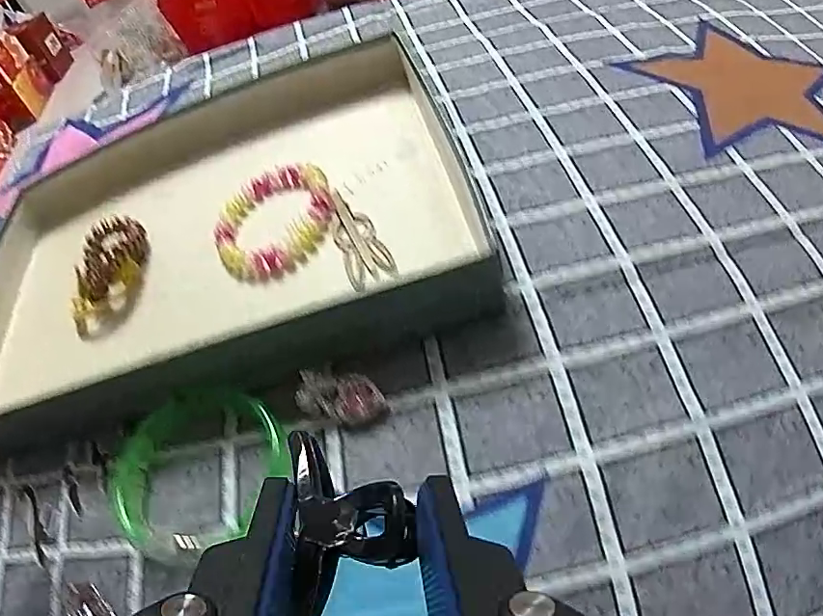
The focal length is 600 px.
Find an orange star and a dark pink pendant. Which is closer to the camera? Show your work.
Orange star: pixel (751, 92), depth ≈ 25.7 cm
Dark pink pendant: pixel (345, 395), depth ≈ 21.9 cm
Depths: 21.9 < 25.7
Closer to the camera: dark pink pendant
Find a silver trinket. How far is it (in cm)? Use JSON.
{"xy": [95, 607], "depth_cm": 20.2}
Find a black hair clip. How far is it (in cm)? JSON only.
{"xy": [345, 530], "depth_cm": 11.0}
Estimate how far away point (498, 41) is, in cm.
35.1
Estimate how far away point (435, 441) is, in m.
0.205
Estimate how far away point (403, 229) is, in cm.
26.8
